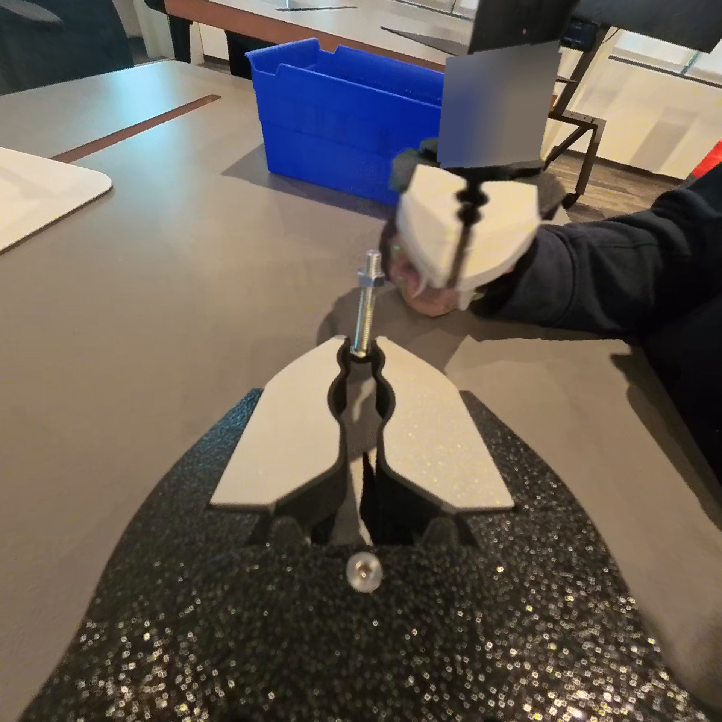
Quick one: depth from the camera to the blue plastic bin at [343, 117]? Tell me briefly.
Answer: Approximately 0.308 m.
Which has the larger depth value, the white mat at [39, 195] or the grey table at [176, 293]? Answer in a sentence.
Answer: I'd go with the white mat.
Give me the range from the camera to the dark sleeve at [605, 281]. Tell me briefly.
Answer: Estimated at 0.255 m.
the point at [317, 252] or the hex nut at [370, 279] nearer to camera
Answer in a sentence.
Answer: Pretty sure it's the hex nut at [370, 279].
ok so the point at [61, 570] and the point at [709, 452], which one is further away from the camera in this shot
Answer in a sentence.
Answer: That would be the point at [709, 452].
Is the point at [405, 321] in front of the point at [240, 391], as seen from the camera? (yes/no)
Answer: no
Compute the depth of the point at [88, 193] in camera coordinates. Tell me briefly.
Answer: About 0.275 m from the camera.
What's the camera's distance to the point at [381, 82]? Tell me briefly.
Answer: Around 0.431 m.
